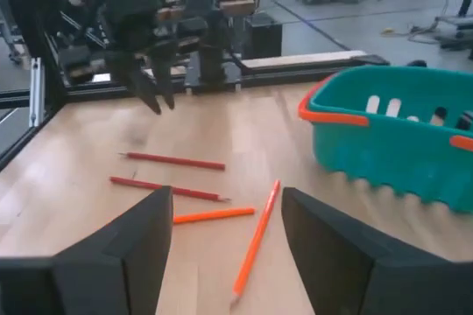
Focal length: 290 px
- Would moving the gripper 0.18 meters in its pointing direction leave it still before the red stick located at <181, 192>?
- Yes
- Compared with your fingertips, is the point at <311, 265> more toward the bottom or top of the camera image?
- Bottom
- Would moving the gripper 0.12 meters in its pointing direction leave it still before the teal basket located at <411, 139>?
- Yes
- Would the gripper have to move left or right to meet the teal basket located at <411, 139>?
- Right
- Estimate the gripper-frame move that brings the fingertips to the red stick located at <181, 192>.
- 4.0 centimeters to the left, then 11.7 centimeters down, then 23.3 centimeters forward
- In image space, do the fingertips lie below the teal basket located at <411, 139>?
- Yes
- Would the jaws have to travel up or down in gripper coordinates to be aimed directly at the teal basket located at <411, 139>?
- Down
